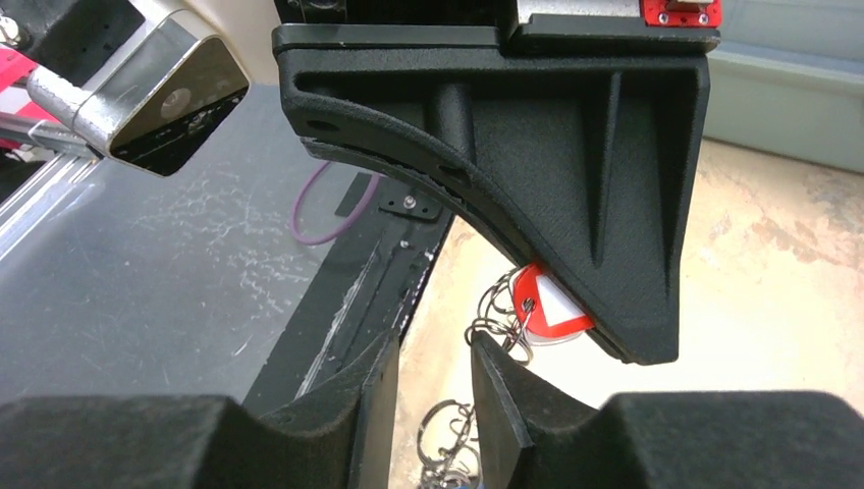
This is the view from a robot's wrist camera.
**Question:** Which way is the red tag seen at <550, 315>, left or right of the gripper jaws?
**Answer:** right

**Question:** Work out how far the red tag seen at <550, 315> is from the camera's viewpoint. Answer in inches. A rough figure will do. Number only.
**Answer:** 5

